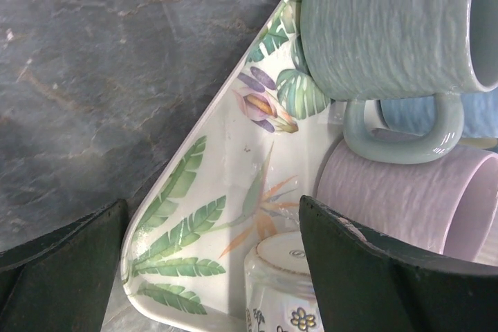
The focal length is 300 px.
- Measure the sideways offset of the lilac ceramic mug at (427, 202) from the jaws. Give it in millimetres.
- Right by 126mm.
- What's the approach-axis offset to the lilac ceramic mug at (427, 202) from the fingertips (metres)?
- 0.013m.
